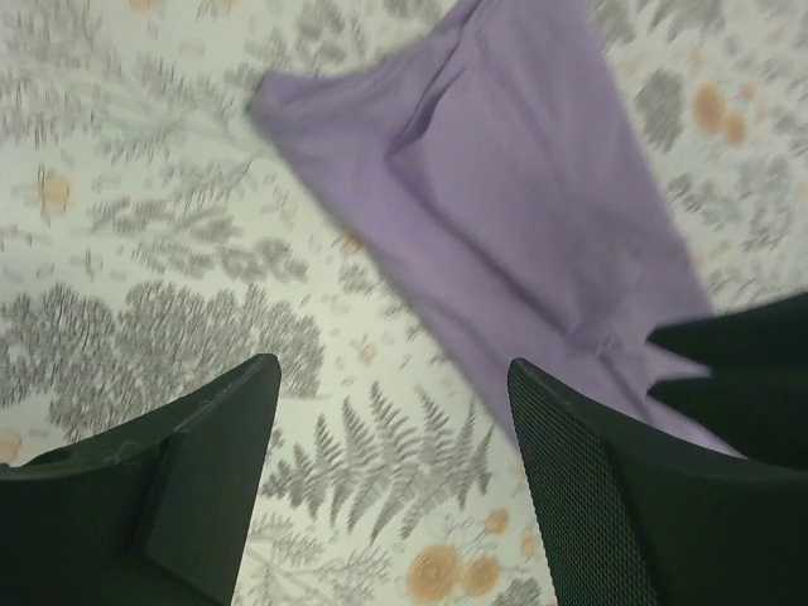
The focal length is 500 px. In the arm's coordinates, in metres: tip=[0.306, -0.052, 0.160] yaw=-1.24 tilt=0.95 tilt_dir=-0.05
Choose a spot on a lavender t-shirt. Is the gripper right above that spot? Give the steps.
Lavender t-shirt: at (481, 158)
Spot straight below the gripper: (276, 335)
Offset right in the image ≈ 0.125 m
Offset up in the image ≈ 0.108 m
Image right, in the arm's axes = (cos(yaw), sin(yaw)) = (cos(-1.24), sin(-1.24)) = (0.325, -0.946)
Image up, in the arm's axes = (-sin(yaw), cos(yaw)) = (0.946, 0.325)
Move = offset right × image right + offset up × image up = 0.125 × (0.325, -0.946) + 0.108 × (0.946, 0.325) = (0.143, -0.083) m
New position = tip + move = (0.306, -0.052) + (0.143, -0.083) = (0.449, -0.135) m
Distance to move = √(0.143² + (-0.083)²) = 0.165 m
Lined up (within 0.02 m)? 0.165 ≥ 0.02, so no
